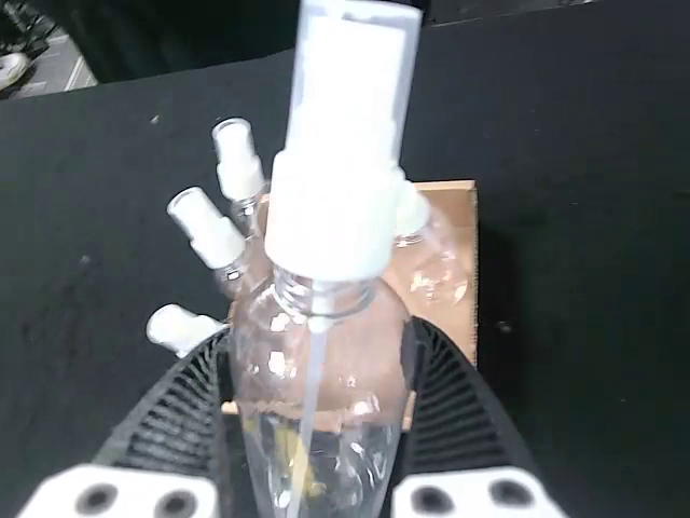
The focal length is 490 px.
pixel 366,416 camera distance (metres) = 0.121
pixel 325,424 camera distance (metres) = 0.120
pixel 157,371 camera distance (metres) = 0.393
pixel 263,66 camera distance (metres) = 0.474
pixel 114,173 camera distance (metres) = 0.493
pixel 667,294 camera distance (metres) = 0.289
